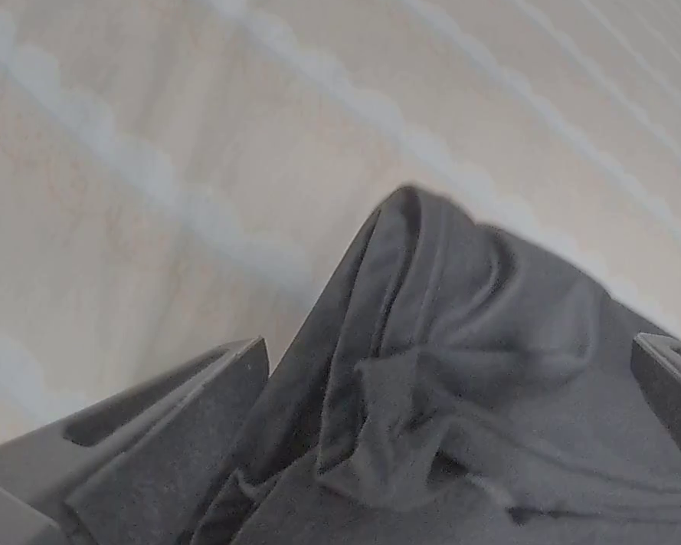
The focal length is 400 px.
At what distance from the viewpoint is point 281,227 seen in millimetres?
145

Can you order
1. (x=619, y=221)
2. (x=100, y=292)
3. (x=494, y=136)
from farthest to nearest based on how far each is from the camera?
(x=619, y=221) > (x=494, y=136) > (x=100, y=292)

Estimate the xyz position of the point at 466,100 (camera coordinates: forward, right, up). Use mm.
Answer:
(181, 62, 86)

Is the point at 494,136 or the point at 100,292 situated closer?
the point at 100,292

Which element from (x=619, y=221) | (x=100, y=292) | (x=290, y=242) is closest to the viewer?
(x=100, y=292)

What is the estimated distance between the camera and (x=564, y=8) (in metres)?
0.23

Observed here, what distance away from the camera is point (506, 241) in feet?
0.55

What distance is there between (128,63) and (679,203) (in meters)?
0.36

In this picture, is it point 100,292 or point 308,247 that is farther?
point 308,247

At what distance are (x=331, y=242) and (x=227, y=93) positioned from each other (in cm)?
7.0

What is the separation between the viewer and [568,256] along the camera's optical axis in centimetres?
18.6

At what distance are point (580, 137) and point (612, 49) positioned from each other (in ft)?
0.42

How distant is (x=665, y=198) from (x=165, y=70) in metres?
0.32

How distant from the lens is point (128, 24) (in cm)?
13.3

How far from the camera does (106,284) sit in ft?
0.41

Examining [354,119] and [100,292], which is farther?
[354,119]

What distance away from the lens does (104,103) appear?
129 mm

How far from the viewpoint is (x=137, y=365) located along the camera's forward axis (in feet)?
0.41

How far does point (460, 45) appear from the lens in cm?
18.5

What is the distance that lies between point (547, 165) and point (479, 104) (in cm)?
5.3

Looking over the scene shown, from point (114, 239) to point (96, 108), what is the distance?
0.05 metres

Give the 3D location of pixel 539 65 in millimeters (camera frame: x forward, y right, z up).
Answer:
(204, 123, 128)

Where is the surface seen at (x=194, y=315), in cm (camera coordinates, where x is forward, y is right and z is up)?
(13.2, -4.7, -1.5)
